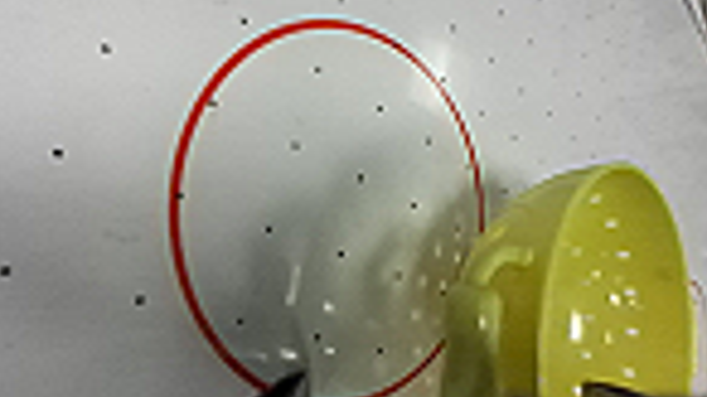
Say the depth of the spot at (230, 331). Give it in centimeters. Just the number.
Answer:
11.7
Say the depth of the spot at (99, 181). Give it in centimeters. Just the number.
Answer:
10.1
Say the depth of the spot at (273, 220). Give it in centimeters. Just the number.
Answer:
12.5
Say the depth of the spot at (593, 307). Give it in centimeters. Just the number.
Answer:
18.7
